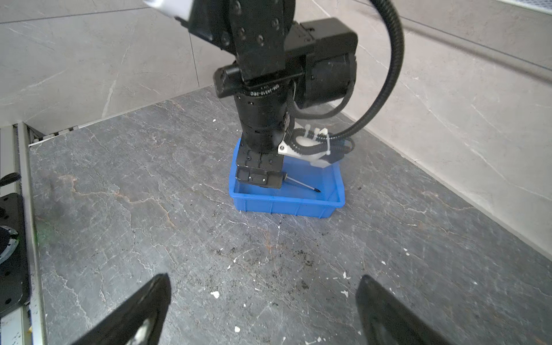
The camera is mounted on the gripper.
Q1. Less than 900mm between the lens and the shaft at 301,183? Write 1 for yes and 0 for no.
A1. 1

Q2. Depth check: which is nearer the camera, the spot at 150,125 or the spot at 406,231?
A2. Should be the spot at 406,231.

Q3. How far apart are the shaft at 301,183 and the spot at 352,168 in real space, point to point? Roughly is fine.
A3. Best guess: 138mm.

